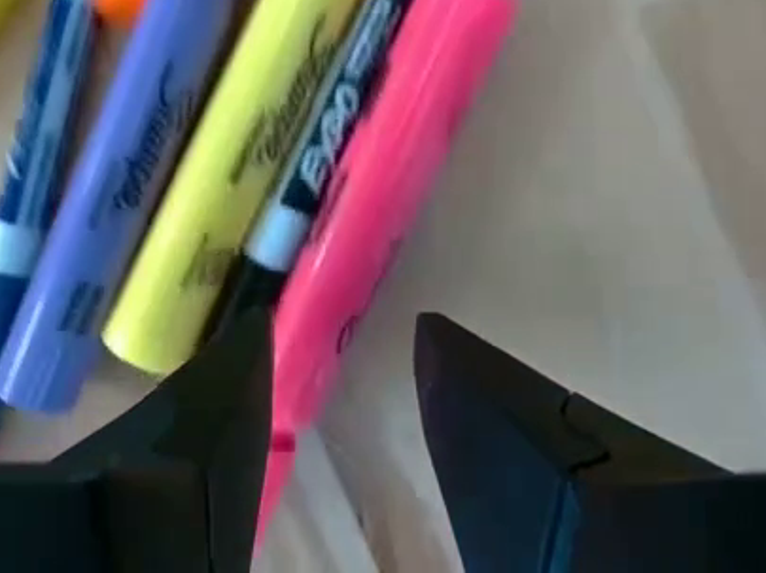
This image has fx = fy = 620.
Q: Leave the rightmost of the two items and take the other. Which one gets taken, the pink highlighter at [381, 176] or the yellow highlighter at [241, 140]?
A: the yellow highlighter
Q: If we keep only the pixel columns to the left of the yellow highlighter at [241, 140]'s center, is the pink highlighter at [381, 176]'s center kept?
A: no
